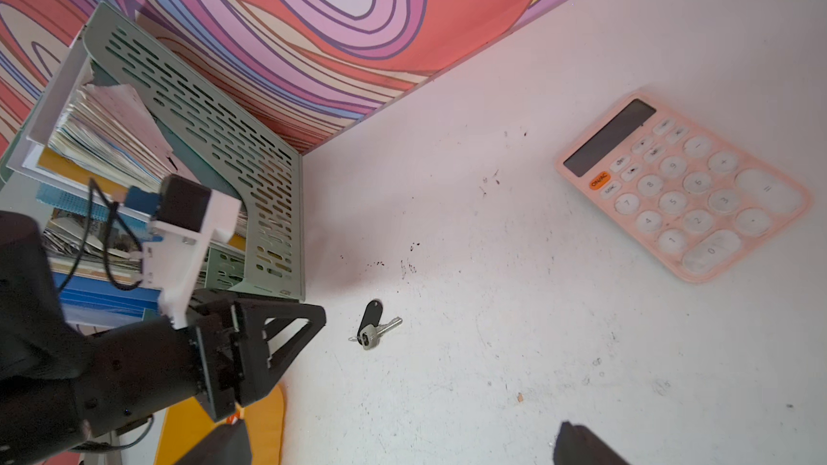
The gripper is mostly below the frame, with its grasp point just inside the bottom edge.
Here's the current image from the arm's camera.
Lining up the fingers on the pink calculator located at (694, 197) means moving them 211 mm right and 20 mm up.
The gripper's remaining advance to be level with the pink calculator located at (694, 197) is 173 mm.
